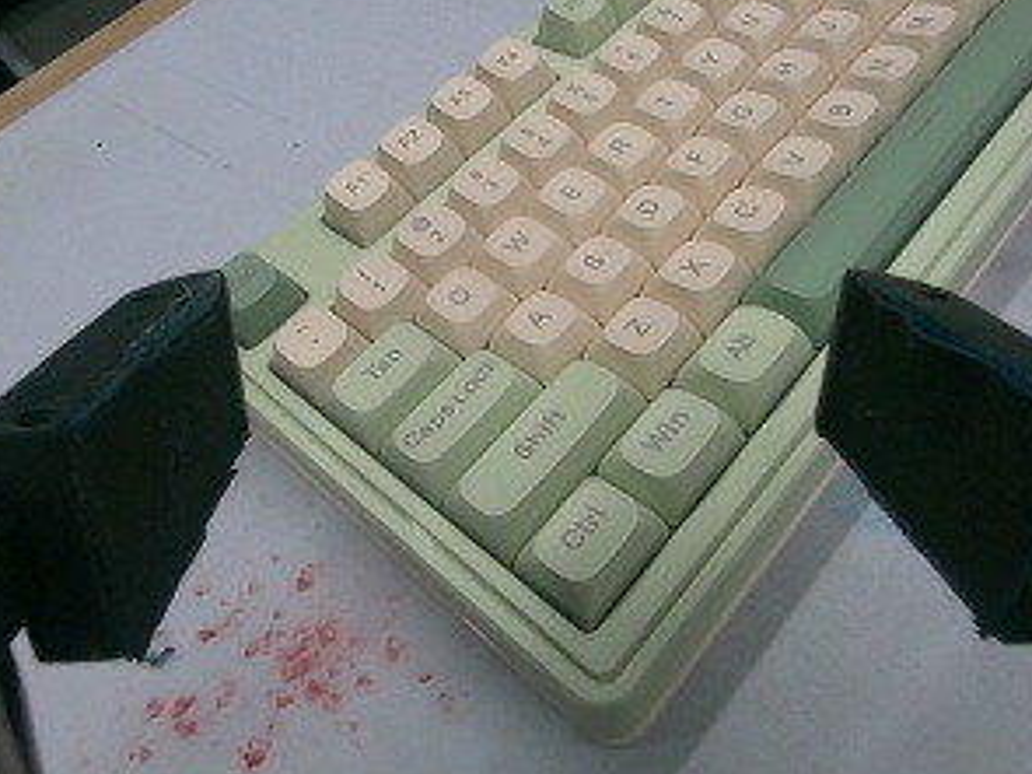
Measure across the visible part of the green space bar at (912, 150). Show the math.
Physical span ≈ 1.7 cm
Endpoints: (890, 131), (951, 184)
Apparent span = sqrt((951 - 890)^2 + (184 - 131)^2) = 81 px
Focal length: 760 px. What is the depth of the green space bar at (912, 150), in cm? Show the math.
Depth = focal length * physical span / apparent span = 760 * 1.7 / 81 = 16.0 cm
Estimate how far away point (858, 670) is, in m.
0.131
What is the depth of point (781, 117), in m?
0.180
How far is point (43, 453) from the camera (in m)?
0.066
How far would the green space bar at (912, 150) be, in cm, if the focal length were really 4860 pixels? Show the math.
Depth = focal length * physical span / apparent span = 4860 * 1.7 / 81 = 102.0 cm
